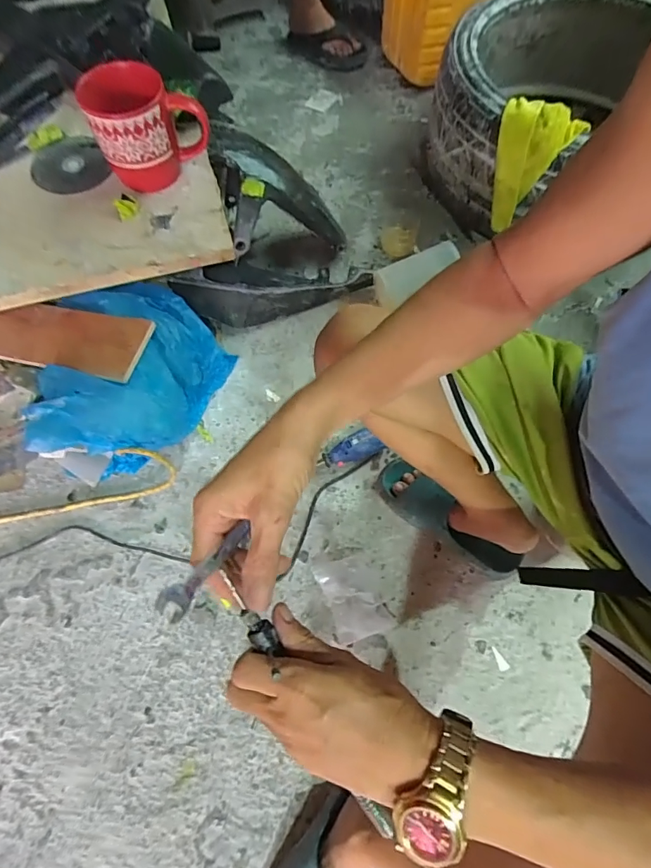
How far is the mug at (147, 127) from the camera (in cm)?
53.4
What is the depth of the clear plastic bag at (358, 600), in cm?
72.8
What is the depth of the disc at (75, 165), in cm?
57.9
